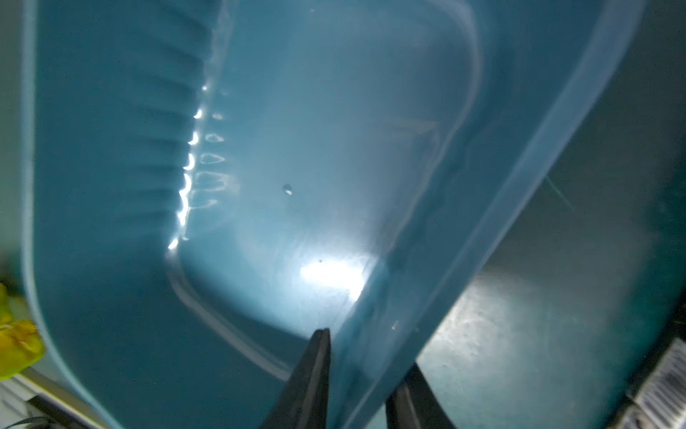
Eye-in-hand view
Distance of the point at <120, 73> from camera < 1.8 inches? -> no
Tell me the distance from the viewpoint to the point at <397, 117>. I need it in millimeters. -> The camera is 114 millimeters from the point at <397, 117>.
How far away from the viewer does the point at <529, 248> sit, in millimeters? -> Depth: 110 millimeters.
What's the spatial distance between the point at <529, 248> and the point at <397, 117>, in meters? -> roughly 0.083 meters
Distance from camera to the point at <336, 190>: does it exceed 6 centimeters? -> yes
